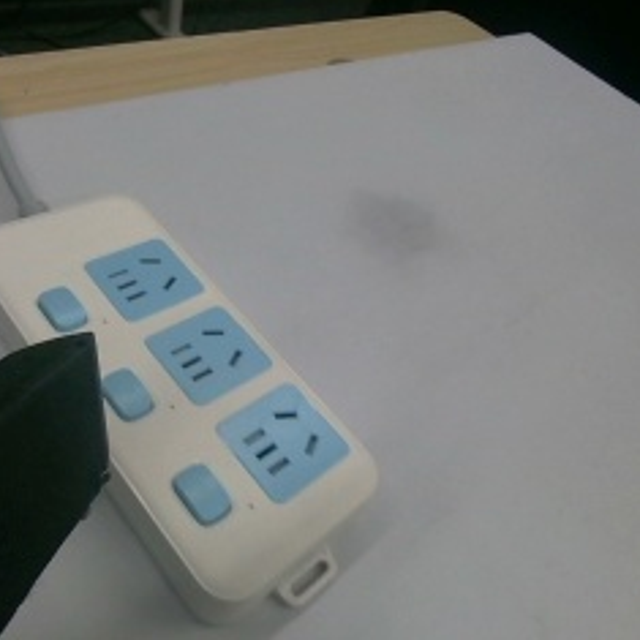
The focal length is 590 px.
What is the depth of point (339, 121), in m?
0.397
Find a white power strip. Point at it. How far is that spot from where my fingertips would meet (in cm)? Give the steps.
Where the fingertips would meet: at (388, 352), depth ≈ 11.4 cm
White power strip: at (243, 469), depth ≈ 18.8 cm
Ahead = object depth - fingertip depth = 18.8 - 11.4 = 7.4 cm
Right of the fingertips ≈ -4.0 cm
Down from the fingertips ≈ 4.2 cm
Distance = sqrt(ahead^2 + right^2 + down^2) = sqrt(7.4^2 + (-4.0)^2 + 4.2^2) = 9.4 cm
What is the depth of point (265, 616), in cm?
18.8
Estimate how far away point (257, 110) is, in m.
0.377
